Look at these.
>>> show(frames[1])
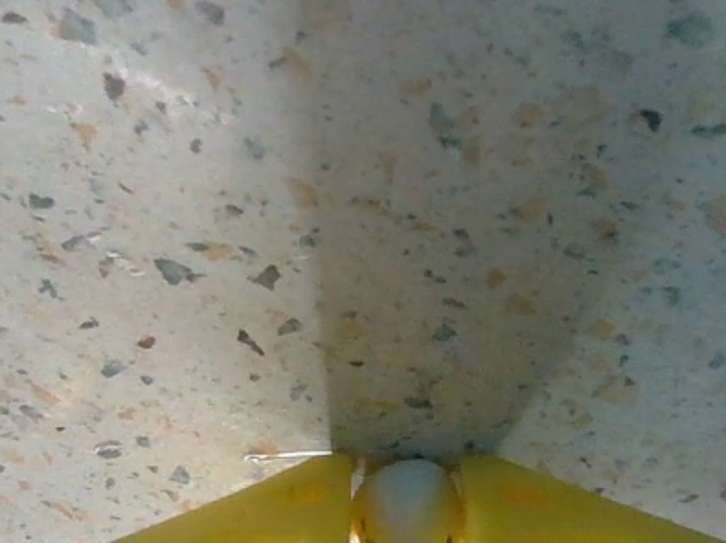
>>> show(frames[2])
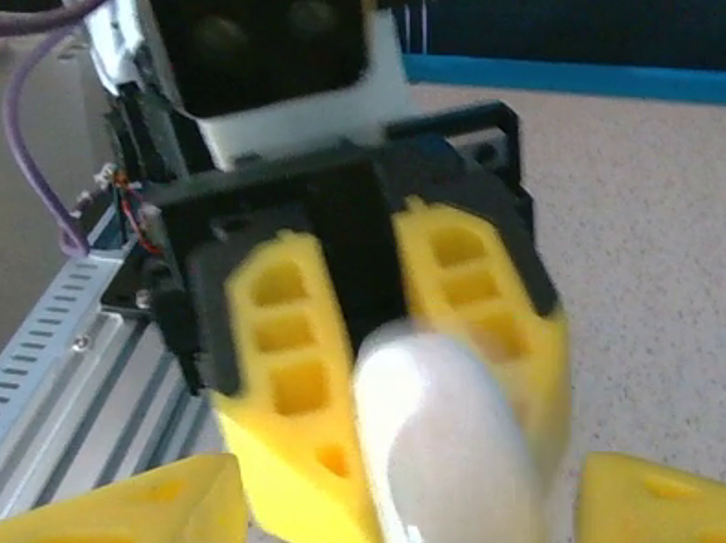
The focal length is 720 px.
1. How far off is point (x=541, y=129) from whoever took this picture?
approximately 25.6 in
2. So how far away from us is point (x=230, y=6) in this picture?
approximately 5.0 in
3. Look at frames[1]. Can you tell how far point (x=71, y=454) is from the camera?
approximately 3.9 in
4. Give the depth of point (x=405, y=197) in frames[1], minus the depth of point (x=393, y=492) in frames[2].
-1.4 in
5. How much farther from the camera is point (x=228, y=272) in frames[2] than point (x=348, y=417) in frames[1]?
2.3 in
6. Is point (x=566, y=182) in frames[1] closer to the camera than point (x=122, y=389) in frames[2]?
yes
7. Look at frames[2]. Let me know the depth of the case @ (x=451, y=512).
approximately 3.9 in
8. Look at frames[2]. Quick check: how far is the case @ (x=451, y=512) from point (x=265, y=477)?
approximately 1.6 in
